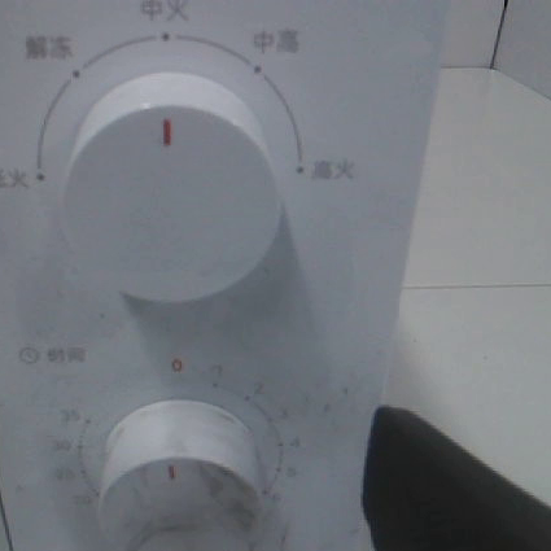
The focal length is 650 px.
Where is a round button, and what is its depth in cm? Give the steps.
Location: (171, 204)
Endpoints: (153, 300), (196, 77)
Size in the image = √((196 − 153)² + (300 − 77)²) = 227 px
True size ≈ 3.9 cm
Depth = focal length × true size / size in the image = 650 × 3.9 / 227 = 11.2 cm
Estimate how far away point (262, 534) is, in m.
0.174
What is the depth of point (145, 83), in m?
0.110
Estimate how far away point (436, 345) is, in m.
0.381
